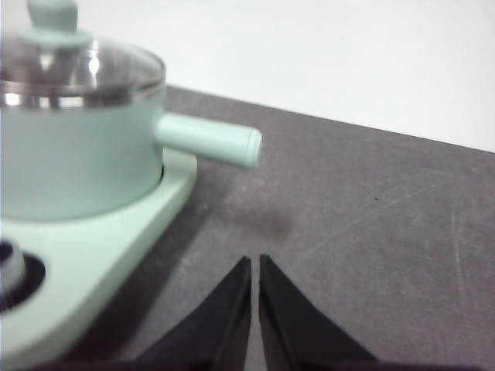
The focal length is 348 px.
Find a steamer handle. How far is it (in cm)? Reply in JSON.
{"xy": [209, 139], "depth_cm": 25.9}
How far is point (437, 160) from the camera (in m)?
0.59
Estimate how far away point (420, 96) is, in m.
0.65
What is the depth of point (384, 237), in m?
0.38
